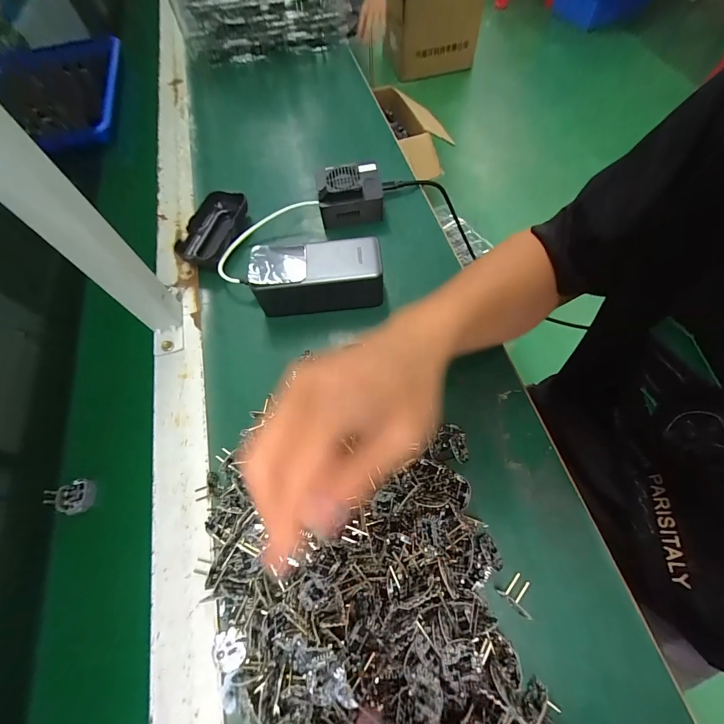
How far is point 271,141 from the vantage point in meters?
0.907

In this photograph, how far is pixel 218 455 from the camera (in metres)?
0.303

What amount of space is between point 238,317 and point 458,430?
255 millimetres

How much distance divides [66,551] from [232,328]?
0.237 metres

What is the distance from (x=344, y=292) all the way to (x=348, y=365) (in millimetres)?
191

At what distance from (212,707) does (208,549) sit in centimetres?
9.7

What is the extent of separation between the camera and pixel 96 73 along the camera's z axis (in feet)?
1.809

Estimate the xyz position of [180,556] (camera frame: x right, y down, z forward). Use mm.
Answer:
(-146, 156, 269)

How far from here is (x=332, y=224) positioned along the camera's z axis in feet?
1.340

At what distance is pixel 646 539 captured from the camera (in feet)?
0.917

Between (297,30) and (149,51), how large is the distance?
1.587 feet

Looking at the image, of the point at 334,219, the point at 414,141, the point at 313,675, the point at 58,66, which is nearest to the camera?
the point at 313,675

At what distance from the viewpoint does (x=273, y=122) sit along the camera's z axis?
828 mm

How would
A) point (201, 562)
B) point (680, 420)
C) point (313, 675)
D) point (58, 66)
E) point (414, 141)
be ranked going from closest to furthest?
1. point (313, 675)
2. point (680, 420)
3. point (201, 562)
4. point (58, 66)
5. point (414, 141)

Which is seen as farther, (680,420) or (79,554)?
(79,554)

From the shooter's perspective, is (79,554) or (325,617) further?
(79,554)

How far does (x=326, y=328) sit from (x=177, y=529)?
0.224m

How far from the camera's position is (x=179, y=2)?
0.507 meters

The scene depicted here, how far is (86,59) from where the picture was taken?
1.887ft

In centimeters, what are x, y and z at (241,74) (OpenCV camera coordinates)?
(-22.4, -53.4, 62.3)

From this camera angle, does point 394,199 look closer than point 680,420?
No

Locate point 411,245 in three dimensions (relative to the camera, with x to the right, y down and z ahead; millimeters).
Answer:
(59, -138, 400)

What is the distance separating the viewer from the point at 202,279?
394mm
